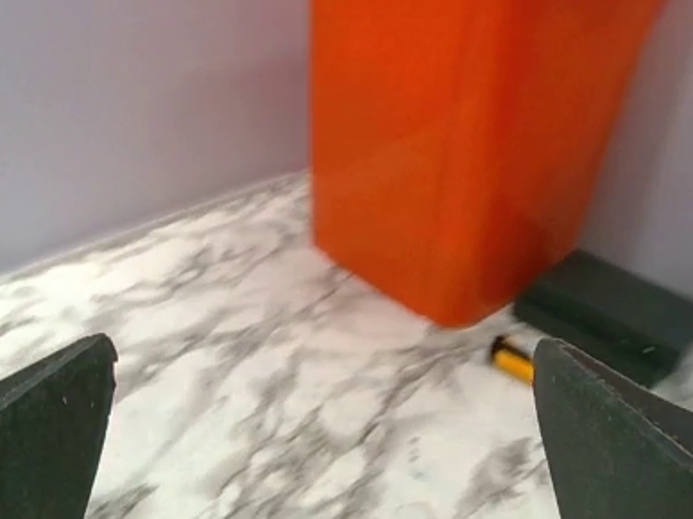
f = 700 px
### Say the depth of the spot at 296,147.
A) 39.7 inches
B) 24.9 inches
A

### Give me the depth of the spot at 34,394.
A) 4.4 inches
B) 0.9 inches
C) 1.5 inches
D) 2.6 inches
A

### The spot at 688,8 vs the spot at 582,365: is the first one nearer the camera?
A) No
B) Yes
A

### In this picture, how far from the camera is the spot at 495,340?
A) 58.5 inches
B) 26.8 inches
B

### What's the depth to the spot at 629,365?
A) 26.2 inches
B) 15.9 inches
A

### How far does the spot at 611,56 lie from the point of view of this shot?
A) 25.9 inches
B) 52.2 inches
A

### Length of the straight line joining the spot at 629,365 and the spot at 582,365?
A) 23.4 inches
B) 36.2 inches
A

